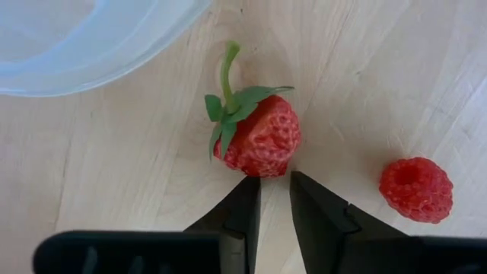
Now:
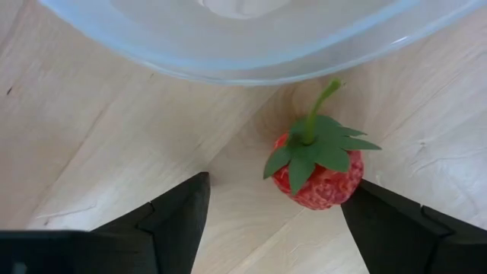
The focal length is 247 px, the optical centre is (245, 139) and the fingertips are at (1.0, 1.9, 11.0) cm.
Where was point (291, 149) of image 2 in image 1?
[222, 124]
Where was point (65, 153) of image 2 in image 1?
[51, 211]
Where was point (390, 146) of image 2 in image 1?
[329, 87]
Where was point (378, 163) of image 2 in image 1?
[325, 109]
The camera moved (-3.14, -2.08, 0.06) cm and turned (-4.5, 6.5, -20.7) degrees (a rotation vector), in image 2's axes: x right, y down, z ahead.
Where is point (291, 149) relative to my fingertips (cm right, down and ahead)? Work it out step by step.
Same point in image 1: (222, 124)
Lens distortion: small
With the camera's turn undone = (222, 124) rotated by (4.5, -6.5, 20.7) degrees = (204, 92)
Parallax in x = 204 - 291 = -87 px
Pixels from centre = 204 - 245 = -41 px
Depth = (focal length · move right - pixels from centre · move ahead) / parallax = (247 · (-3.14) - (-41) · 0.06) / (-87) = (-775.58 - (-2.46)) / (-87) = -773.12 / (-87) = 8.9 cm
Right of the camera = (x - centre x) · depth / focal length = (291 - 245) · 8.9 / 247 = 1.7 cm
Down from the camera = (y - centre y) · depth / focal length = (149 - 139) · 8.9 / 247 = 0.4 cm
From the fingertips = (right, down, depth) - fingertips = (1.7, 0.4, 8.9) - (1.0, 1.9, 11.0) = (0.7, -1.5, -2.1) cm
If I closed now, would that point be between the fingertips? no
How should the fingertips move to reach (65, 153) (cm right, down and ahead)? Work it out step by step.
Same point in image 1: (51, 211)
Lens distortion: small
With the camera's turn undone = (51, 211) rotated by (4.5, -6.5, 20.7) degrees = (-8, 112)
Parallax in x = -8 - 65 = -73 px
Pixels from centre = -8 - 245 = -253 px
Depth = (focal length · move right - pixels from centre · move ahead) / parallax = (247 · (-3.14) - (-253) · 0.06) / (-73) = (-775.58 - (-15.18)) / (-73) = -760.4 / (-73) = 10.4 cm
Right of the camera = (x - centre x) · depth / focal length = (65 - 245) · 10.4 / 247 = -7.6 cm
Down from the camera = (y - centre y) · depth / focal length = (153 - 139) · 10.4 / 247 = 0.6 cm
From the fingertips = (right, down, depth) - fingertips = (-7.6, 0.6, 10.4) - (1.0, 1.9, 11.0) = (-8.6, -1.3, -0.6) cm
If I closed now, would that point be between the fingertips? no
